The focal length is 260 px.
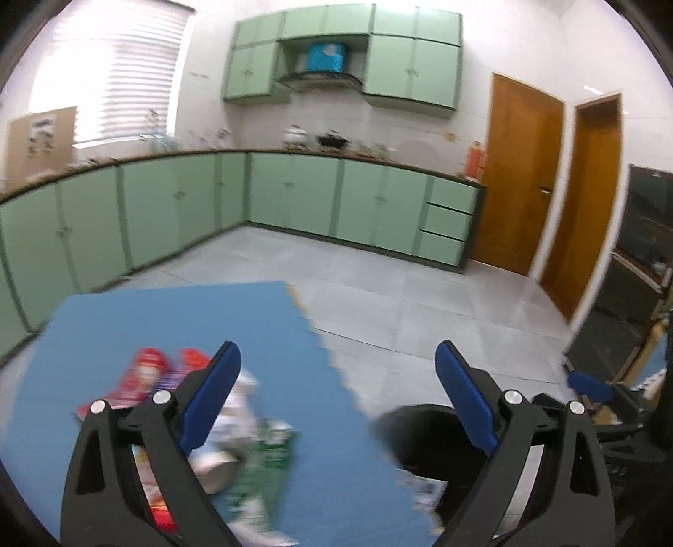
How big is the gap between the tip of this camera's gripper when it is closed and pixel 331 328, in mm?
1126

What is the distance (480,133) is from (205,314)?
2.679m

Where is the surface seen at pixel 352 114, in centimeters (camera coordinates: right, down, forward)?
(13.3, -164.6, 226.0)

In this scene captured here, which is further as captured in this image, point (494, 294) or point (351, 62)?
point (351, 62)

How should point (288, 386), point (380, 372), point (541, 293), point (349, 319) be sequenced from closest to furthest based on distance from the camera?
point (288, 386)
point (380, 372)
point (349, 319)
point (541, 293)

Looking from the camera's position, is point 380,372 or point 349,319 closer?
point 380,372

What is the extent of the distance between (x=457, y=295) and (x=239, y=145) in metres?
2.837

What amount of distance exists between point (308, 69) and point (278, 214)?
4.980ft

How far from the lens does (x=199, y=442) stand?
0.204ft

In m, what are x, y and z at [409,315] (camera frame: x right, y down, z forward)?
(0.400, 0.222, 1.417)

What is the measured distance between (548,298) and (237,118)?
152.32 inches

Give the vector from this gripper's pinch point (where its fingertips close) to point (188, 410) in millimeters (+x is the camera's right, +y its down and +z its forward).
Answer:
(-46, 7, -68)

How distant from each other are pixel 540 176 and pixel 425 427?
271.4 centimetres

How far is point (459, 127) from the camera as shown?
79.22 inches

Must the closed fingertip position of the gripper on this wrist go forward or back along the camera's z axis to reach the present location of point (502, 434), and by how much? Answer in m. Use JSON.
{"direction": "back", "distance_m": 0.077}

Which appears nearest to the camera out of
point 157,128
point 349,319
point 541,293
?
point 349,319

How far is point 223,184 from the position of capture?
2000 millimetres

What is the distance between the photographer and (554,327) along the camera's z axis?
142.0cm

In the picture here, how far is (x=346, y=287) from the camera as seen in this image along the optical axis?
1.625m

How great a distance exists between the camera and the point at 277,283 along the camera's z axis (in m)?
0.505

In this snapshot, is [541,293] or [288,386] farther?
[541,293]

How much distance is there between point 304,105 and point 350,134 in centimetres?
63.8

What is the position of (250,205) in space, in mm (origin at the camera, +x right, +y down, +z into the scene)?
(-886, -704, 2417)

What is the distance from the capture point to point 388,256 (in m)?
2.195

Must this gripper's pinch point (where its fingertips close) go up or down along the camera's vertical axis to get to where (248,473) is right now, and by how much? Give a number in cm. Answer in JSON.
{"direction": "down", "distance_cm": 12.5}

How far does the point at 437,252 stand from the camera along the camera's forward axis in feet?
6.696

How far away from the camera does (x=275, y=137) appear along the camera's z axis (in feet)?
8.449
